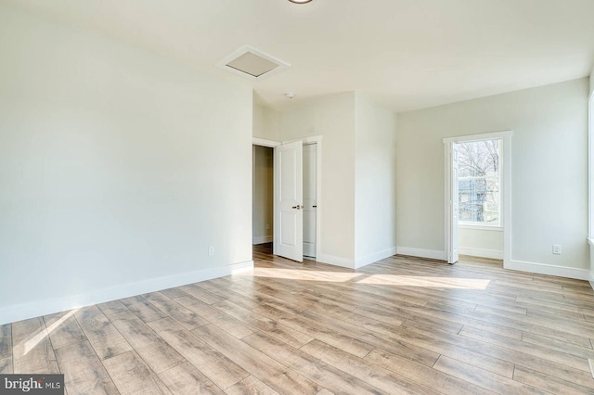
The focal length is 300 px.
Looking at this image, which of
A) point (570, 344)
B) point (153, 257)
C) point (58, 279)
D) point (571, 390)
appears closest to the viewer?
point (571, 390)

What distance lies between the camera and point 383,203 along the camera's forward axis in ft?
17.2

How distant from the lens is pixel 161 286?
342 centimetres

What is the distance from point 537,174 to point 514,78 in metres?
1.38

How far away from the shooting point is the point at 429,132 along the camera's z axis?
527cm

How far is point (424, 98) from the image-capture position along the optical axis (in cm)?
479

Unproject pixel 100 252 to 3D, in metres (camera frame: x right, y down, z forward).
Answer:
(-1.95, 0.55, 2.98)

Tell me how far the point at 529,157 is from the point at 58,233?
227 inches

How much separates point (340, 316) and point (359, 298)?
562mm

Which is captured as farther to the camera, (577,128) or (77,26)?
(577,128)

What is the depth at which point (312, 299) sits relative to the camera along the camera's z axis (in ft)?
10.3

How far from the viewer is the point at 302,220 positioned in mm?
5031

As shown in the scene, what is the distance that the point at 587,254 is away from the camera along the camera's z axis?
12.7 ft

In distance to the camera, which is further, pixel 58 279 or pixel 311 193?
pixel 311 193

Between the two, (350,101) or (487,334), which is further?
(350,101)

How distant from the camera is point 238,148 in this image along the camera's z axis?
13.7ft

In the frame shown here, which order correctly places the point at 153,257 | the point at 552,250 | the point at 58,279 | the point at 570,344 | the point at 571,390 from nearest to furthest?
the point at 571,390, the point at 570,344, the point at 58,279, the point at 153,257, the point at 552,250

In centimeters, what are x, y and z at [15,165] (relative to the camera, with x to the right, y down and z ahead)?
(-238, -27, 254)

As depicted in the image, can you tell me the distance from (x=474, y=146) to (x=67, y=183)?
631 centimetres

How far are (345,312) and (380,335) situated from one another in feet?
1.61

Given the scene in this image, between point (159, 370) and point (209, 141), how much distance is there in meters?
2.69

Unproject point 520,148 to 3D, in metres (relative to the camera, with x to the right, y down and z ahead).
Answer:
(3.23, -0.71, 4.36)

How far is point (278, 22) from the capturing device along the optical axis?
2682 mm
